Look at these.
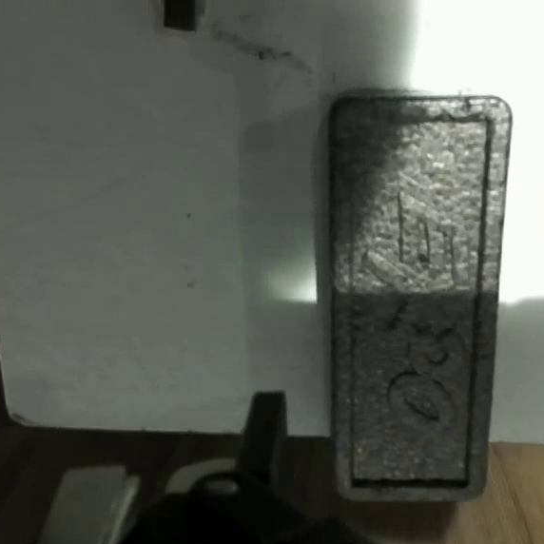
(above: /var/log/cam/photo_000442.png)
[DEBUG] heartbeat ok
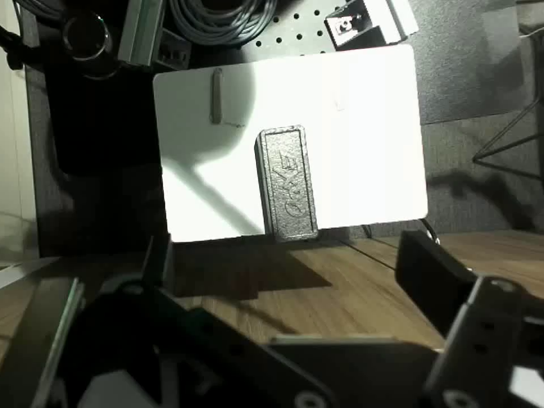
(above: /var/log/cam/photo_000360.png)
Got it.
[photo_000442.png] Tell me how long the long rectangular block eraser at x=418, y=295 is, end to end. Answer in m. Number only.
0.123

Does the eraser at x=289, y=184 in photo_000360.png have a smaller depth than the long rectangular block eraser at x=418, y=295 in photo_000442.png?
Nope.

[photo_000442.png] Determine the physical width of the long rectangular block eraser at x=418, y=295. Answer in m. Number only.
0.050

